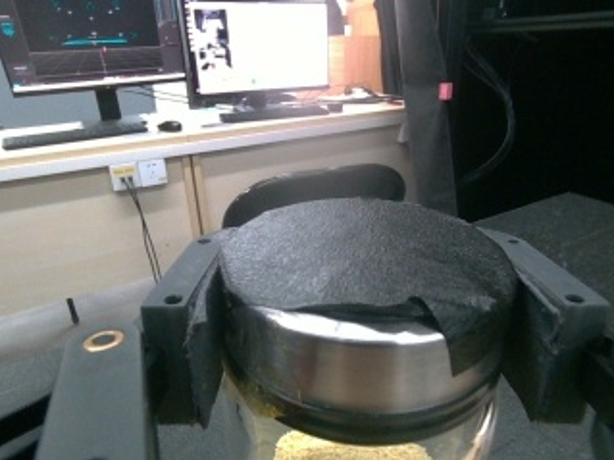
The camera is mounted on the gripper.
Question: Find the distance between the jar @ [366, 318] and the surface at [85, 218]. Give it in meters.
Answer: 1.443 m

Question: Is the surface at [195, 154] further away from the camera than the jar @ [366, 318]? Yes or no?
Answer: Yes

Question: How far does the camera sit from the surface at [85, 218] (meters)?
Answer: 1.324 m

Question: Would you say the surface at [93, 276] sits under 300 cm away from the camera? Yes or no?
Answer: Yes

